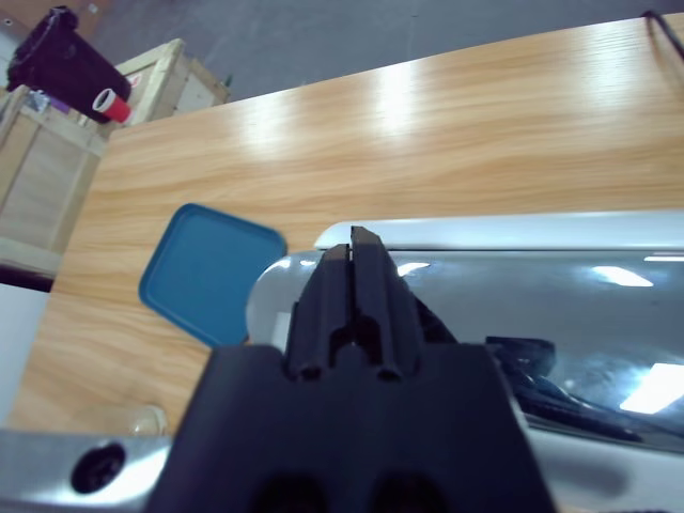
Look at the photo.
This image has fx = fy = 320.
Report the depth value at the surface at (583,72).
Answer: The surface at (583,72) sits about 30.7 centimetres away.
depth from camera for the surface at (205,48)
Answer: 222.7 centimetres, roughly.
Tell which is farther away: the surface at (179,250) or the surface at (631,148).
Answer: Probably the surface at (179,250).
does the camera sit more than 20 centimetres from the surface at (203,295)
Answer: Yes.
